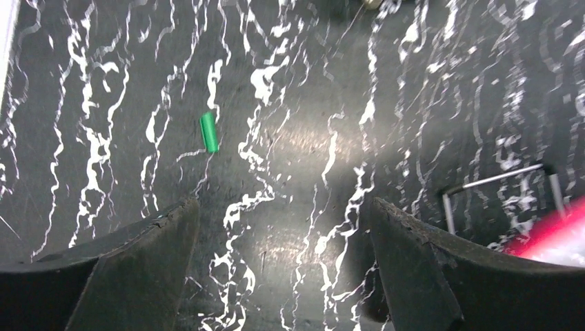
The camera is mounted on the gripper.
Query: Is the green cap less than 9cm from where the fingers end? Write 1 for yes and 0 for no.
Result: 0
